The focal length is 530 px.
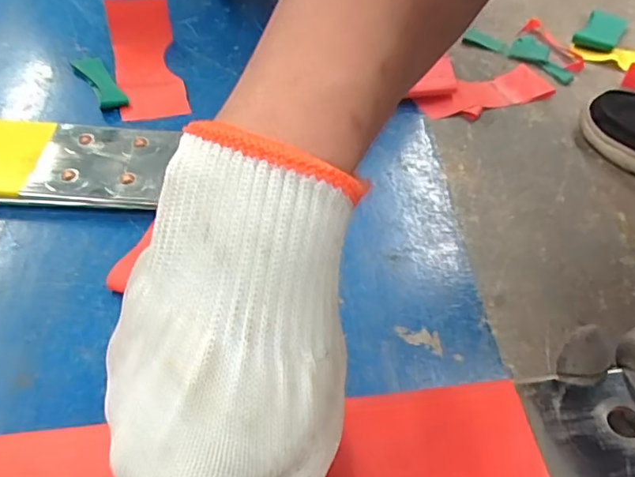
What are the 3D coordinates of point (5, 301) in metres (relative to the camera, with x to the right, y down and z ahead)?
(-0.236, 0.047, 0.393)

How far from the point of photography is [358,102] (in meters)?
0.167

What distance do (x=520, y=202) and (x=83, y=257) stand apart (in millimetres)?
387

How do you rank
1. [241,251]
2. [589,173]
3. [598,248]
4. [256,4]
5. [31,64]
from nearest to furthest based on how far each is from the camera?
[241,251]
[598,248]
[589,173]
[31,64]
[256,4]

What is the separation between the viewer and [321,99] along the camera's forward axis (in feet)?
0.529

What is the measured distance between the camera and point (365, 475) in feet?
0.698

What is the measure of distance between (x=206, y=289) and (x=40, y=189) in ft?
1.194

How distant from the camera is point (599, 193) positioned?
0.513 m

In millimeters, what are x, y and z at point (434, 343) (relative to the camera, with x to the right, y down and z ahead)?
(86, 77, 391)

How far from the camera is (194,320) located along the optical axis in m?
0.150

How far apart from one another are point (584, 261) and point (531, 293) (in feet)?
0.216

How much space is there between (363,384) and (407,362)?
36mm

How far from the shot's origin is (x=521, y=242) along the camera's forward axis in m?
0.467

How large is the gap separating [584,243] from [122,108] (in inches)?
18.27

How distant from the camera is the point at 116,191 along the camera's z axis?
45.2cm

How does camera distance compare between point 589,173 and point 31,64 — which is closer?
point 589,173

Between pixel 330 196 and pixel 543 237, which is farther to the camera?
pixel 543 237

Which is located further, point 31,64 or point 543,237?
point 31,64

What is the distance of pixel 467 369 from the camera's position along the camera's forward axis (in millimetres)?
377

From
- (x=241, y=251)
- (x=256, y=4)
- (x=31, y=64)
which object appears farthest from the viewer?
(x=256, y=4)

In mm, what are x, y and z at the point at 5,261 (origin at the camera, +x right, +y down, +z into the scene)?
(-248, 19, 414)

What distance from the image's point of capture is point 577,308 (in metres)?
0.420

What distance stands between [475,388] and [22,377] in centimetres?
29.5
